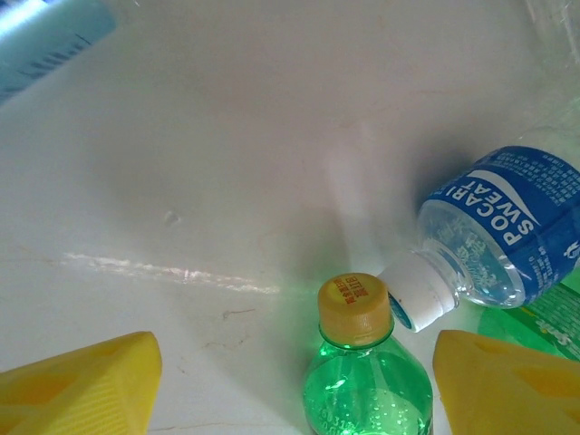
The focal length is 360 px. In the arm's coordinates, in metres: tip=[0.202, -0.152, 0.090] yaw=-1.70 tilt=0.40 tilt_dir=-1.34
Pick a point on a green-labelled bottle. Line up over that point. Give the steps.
Green-labelled bottle: pixel (367, 387)
Where the gripper would land: (235, 249)
Offset right in the picture ≈ 0.042 m
Offset up in the picture ≈ -0.051 m
Picture right, in the arm's axes = (cos(yaw), sin(yaw)) = (cos(-1.70), sin(-1.70)) = (-0.129, -0.992)
Picture up, in the arm's axes = (-sin(yaw), cos(yaw)) = (0.992, -0.129)
Move = offset right × picture right + offset up × picture up = 0.042 × (-0.129, -0.992) + (-0.051) × (0.992, -0.129) = (-0.056, -0.035) m
Goal = tip + move = (0.202, -0.152) + (-0.056, -0.035) = (0.146, -0.187) m
Length of the move = √((-0.056)² + (-0.035)²) = 0.066 m
Lined up already (within 0.02 m)? 0.066 ≥ 0.02, so no
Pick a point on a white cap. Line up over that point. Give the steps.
White cap: pixel (421, 296)
Where the gripper would land: (235, 249)
Offset right in the picture ≈ 0.068 m
Offset up in the picture ≈ -0.015 m
Picture right, in the arm's axes = (cos(yaw), sin(yaw)) = (cos(-1.70), sin(-1.70)) = (-0.129, -0.992)
Picture up, in the arm's axes = (-sin(yaw), cos(yaw)) = (0.992, -0.129)
Move = offset right × picture right + offset up × picture up = 0.068 × (-0.129, -0.992) + (-0.015) × (0.992, -0.129) = (-0.024, -0.066) m
Goal = tip + move = (0.202, -0.152) + (-0.024, -0.066) = (0.178, -0.218) m
Length of the move = √((-0.024)² + (-0.066)²) = 0.070 m
Lined up already (within 0.02 m)? 0.070 ≥ 0.02, so no
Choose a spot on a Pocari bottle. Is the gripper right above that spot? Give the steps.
Pocari bottle: pixel (500, 227)
Where the gripper would land: (235, 249)
Offset right in the picture ≈ 0.094 m
Offset up in the picture ≈ 0.014 m
Picture right, in the arm's axes = (cos(yaw), sin(yaw)) = (cos(-1.70), sin(-1.70)) = (-0.129, -0.992)
Picture up, in the arm's axes = (-sin(yaw), cos(yaw)) = (0.992, -0.129)
Move = offset right × picture right + offset up × picture up = 0.094 × (-0.129, -0.992) + 0.014 × (0.992, -0.129) = (0.002, -0.095) m
Goal = tip + move = (0.202, -0.152) + (0.002, -0.095) = (0.204, -0.247) m
Length of the move = √(0.002² + (-0.095)²) = 0.095 m
Lined up (within 0.02 m)? 0.095 ≥ 0.02, so no
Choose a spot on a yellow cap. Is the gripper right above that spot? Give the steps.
Yellow cap: pixel (353, 299)
Where the gripper would land: (235, 249)
Offset right in the picture ≈ 0.039 m
Offset up in the picture ≈ -0.014 m
Picture right, in the arm's axes = (cos(yaw), sin(yaw)) = (cos(-1.70), sin(-1.70)) = (-0.129, -0.992)
Picture up, in the arm's axes = (-sin(yaw), cos(yaw)) = (0.992, -0.129)
Move = offset right × picture right + offset up × picture up = 0.039 × (-0.129, -0.992) + (-0.014) × (0.992, -0.129) = (-0.019, -0.037) m
Goal = tip + move = (0.202, -0.152) + (-0.019, -0.037) = (0.183, -0.189) m
Length of the move = √((-0.019)² + (-0.037)²) = 0.042 m
Lined up (within 0.02 m)? 0.042 ≥ 0.02, so no
